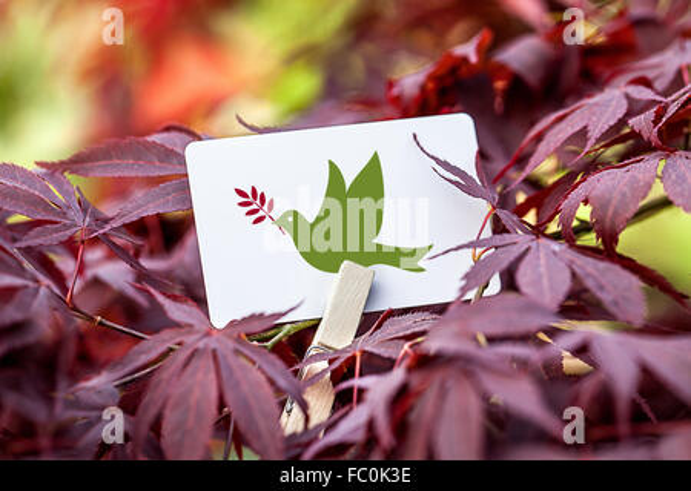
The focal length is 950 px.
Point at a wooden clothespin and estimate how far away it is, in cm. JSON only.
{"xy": [329, 341], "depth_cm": 28.2}
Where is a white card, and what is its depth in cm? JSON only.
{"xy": [315, 230], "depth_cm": 29.2}
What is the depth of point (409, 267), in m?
0.29
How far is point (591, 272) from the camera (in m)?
0.24
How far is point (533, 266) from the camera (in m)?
0.24
